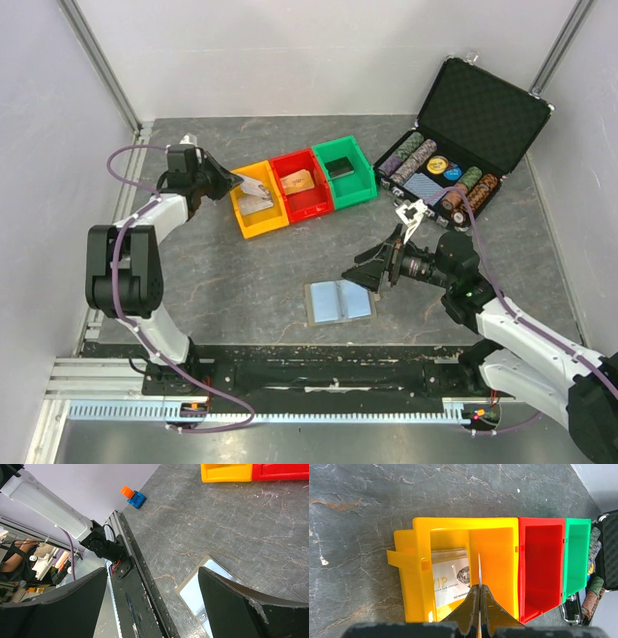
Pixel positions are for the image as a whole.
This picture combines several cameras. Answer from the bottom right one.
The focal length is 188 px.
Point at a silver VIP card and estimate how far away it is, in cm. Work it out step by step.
Position in the image: (448, 576)
Edge pixels: (448, 550), (453, 602)
Span in pixels = √((453 − 448)² + (602 − 550)²) = 52 px
Real span ≈ 6.6 cm
Depth = focal length × real span ÷ span in pixels = 188 × 6.6 ÷ 52 = 23.9 cm
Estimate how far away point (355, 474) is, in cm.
16.4
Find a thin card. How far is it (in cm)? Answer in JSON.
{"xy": [479, 565], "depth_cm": 23.7}
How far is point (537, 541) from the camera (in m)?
0.317
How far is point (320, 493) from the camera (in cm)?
15.0
